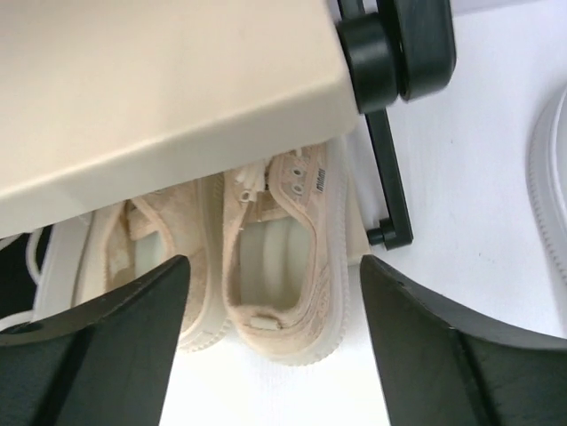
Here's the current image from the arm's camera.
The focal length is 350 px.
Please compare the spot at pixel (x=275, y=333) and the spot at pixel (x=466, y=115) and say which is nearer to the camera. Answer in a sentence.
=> Comparing the spot at pixel (x=275, y=333) with the spot at pixel (x=466, y=115), the nearer to the camera is the spot at pixel (x=275, y=333).
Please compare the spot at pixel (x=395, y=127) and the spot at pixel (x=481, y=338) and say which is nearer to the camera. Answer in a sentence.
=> Comparing the spot at pixel (x=395, y=127) with the spot at pixel (x=481, y=338), the nearer to the camera is the spot at pixel (x=481, y=338).
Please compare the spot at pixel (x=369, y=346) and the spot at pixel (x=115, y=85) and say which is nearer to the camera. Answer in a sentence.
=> Comparing the spot at pixel (x=369, y=346) with the spot at pixel (x=115, y=85), the nearer to the camera is the spot at pixel (x=115, y=85).
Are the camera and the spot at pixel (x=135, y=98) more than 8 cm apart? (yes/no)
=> yes
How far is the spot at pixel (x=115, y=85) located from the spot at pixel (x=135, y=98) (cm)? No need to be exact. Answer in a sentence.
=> The spot at pixel (x=135, y=98) lies at a distance from the spot at pixel (x=115, y=85) of about 1 cm.
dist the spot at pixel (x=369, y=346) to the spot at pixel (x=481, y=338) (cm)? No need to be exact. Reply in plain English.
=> Straight-line distance, the spot at pixel (x=369, y=346) to the spot at pixel (x=481, y=338): 23 cm.
